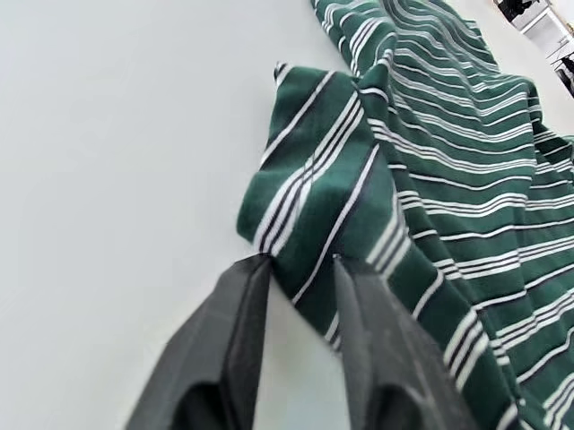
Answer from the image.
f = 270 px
[request] Quick one: depth of the point at 272,262?
[reply] 3.6 inches
[request] Distance of the point at 139,200 relative to the point at 272,262?
[reply] 1.9 inches
[request] Compare the point at 139,200 with the point at 211,107: which one is closer to the camera?
[reply] the point at 139,200
[request] Is the point at 193,93 more in the foreground than the point at 142,261? True or false?
[reply] false
